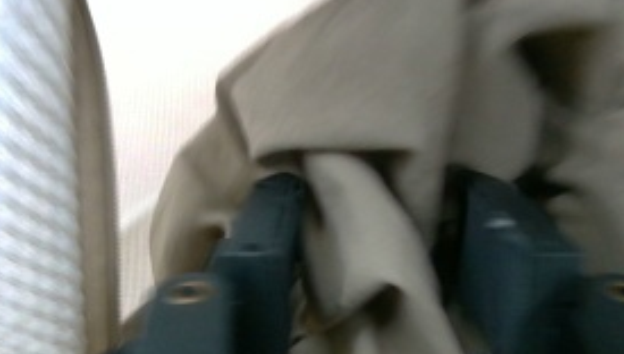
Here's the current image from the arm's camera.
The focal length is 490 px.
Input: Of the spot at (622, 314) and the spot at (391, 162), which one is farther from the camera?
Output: spot at (391, 162)
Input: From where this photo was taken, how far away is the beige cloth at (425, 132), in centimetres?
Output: 8.8
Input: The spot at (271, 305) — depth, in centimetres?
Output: 7.5
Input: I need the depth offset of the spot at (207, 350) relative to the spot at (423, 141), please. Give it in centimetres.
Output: -3.0
